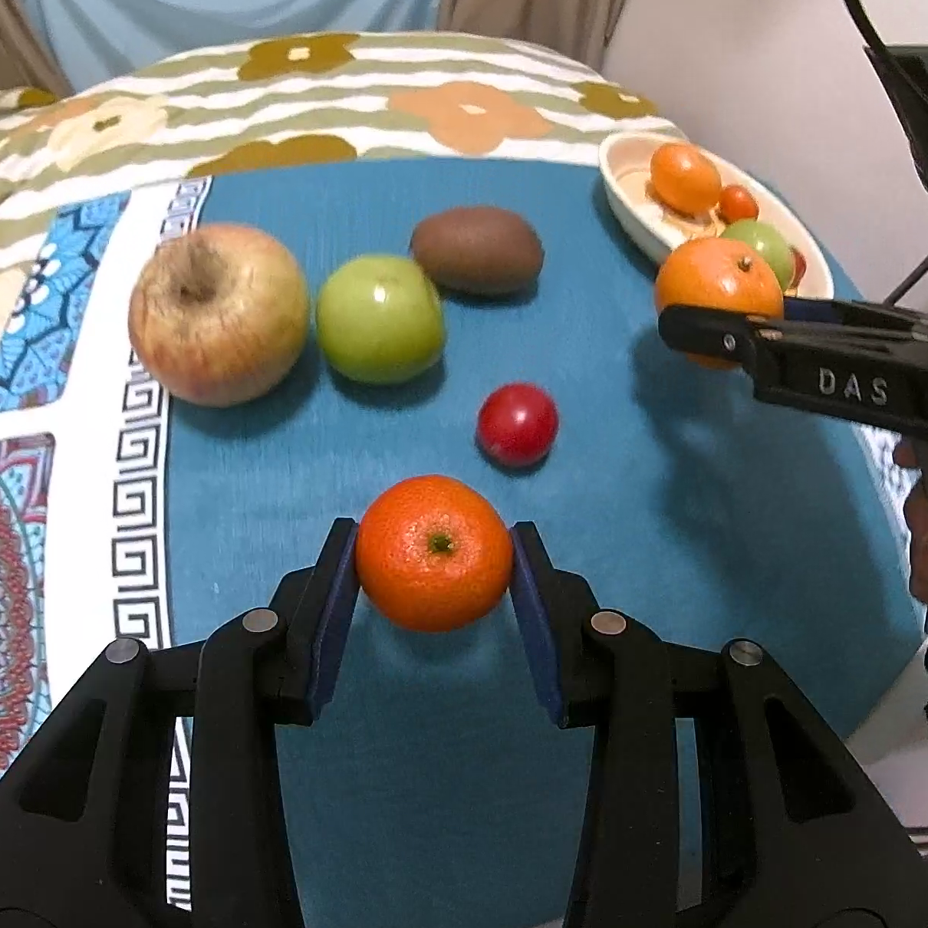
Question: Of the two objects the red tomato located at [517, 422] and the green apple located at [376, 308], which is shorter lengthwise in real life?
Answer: red tomato

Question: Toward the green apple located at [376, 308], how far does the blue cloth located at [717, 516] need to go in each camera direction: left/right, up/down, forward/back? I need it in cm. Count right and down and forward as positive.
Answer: -15.0, -8.5, -2.1

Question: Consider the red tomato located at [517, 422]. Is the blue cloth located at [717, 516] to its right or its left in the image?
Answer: right

